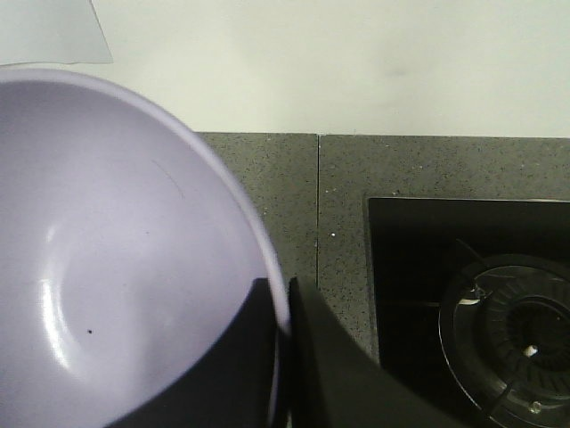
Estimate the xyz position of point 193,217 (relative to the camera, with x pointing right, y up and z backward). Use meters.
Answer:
(-0.030, -0.006, -0.146)

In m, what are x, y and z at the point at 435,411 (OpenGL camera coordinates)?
(0.021, -0.030, -0.063)

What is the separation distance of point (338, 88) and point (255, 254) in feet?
1.37

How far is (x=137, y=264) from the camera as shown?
15.8cm

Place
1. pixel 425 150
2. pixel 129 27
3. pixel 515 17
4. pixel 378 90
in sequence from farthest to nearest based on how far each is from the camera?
pixel 425 150
pixel 378 90
pixel 129 27
pixel 515 17

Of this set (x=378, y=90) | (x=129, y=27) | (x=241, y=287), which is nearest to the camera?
(x=241, y=287)

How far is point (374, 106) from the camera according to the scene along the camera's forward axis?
541mm

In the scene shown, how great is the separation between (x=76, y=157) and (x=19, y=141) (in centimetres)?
1.6

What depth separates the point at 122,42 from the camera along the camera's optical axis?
0.48 meters

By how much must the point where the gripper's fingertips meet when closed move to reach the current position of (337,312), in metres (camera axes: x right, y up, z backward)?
(0.053, -0.085, -0.328)

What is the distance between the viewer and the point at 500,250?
473mm

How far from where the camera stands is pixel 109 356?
0.524ft

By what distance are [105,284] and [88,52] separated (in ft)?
1.38

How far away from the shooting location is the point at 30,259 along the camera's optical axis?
0.16 meters

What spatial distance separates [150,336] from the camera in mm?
157

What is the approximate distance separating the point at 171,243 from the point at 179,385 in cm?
8.8

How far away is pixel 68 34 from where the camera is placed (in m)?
0.48

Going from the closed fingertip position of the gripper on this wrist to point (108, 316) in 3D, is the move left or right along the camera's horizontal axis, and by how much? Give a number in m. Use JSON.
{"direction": "left", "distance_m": 0.065}

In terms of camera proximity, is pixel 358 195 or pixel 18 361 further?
pixel 358 195

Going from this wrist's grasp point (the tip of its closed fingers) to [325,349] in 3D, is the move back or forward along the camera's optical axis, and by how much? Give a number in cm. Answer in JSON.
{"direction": "back", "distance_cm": 3.9}

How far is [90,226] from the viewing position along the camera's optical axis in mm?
158

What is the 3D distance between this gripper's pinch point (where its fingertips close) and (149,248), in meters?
0.06

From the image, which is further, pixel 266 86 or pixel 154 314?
pixel 266 86

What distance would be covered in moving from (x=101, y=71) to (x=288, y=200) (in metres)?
0.27

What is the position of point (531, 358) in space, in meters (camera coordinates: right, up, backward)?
(0.211, -0.137, -0.384)

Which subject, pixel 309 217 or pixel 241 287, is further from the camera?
pixel 309 217

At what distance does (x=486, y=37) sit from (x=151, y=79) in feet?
1.22
